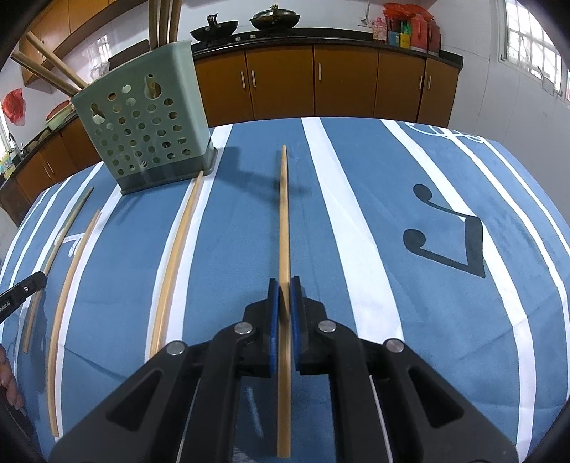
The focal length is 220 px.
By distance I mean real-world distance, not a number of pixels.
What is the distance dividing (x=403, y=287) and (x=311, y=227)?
8.0 centimetres

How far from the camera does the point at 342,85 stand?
1079 mm

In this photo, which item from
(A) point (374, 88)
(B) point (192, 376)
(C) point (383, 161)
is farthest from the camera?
(A) point (374, 88)

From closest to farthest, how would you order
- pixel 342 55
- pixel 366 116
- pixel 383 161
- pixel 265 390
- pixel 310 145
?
pixel 265 390, pixel 383 161, pixel 310 145, pixel 342 55, pixel 366 116

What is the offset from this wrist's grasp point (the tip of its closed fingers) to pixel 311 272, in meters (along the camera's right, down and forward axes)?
(0.017, -0.011, 0.009)

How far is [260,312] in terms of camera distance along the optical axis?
0.091m

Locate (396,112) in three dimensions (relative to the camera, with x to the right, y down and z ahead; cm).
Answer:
(78.0, -83.8, 121.2)

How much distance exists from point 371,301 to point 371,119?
29.9 centimetres

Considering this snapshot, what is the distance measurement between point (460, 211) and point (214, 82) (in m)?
1.297

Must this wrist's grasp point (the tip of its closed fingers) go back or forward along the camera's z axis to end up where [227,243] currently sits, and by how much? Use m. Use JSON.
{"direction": "forward", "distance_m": 0.028}

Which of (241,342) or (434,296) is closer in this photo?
(241,342)

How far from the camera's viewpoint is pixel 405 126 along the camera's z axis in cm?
28.9

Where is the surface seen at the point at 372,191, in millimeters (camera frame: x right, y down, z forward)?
(79, -37, 185)

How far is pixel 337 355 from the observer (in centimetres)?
6.2

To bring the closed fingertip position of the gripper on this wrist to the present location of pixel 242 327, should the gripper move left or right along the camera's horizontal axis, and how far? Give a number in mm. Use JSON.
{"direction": "left", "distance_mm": 17}

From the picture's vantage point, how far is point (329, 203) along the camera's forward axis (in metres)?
0.178

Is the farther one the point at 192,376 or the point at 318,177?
the point at 318,177

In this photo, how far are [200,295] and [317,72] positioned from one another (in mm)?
1326

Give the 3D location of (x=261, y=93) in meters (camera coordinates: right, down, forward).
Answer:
(-0.133, -0.807, 1.085)

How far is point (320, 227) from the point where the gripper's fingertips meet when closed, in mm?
58

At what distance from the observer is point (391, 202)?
0.572 ft

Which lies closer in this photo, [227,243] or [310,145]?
[227,243]

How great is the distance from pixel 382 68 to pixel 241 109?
922mm

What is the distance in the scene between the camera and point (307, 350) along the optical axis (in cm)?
6.8

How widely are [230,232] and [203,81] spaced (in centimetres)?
124.2

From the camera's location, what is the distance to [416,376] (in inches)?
1.92

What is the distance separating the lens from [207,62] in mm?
882
